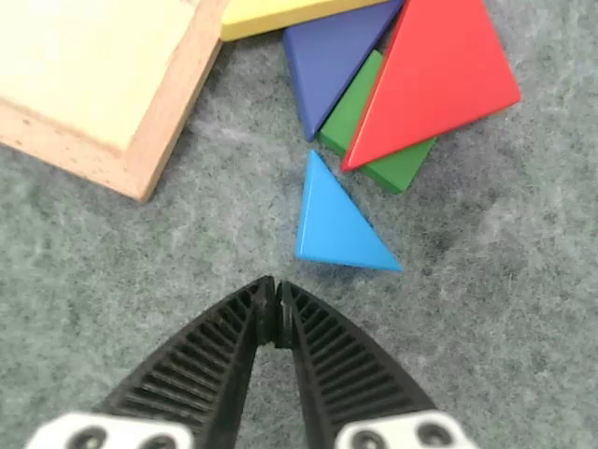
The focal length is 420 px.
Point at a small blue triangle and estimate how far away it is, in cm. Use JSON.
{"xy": [334, 234], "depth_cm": 13.5}
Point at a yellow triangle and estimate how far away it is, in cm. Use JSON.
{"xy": [246, 18], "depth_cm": 12.9}
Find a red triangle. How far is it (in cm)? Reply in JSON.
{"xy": [445, 77], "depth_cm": 14.1}
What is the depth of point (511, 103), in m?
0.146
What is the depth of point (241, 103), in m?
0.142
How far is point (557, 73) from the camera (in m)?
0.169
